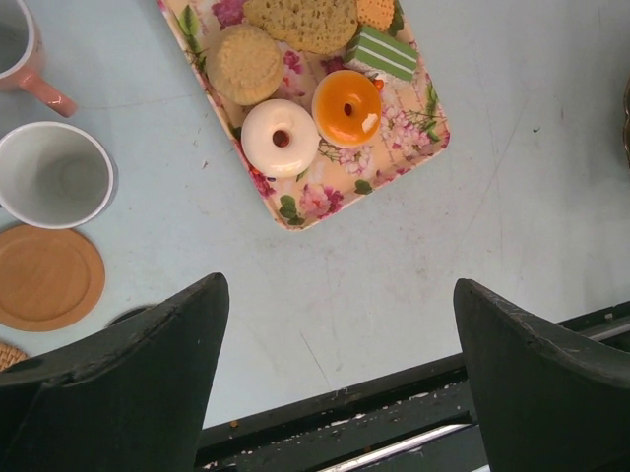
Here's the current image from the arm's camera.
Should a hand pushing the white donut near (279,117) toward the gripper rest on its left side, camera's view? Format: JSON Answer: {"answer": "yes"}
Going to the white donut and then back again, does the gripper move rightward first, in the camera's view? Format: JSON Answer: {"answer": "no"}
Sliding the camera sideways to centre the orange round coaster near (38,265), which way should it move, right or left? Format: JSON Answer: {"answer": "left"}
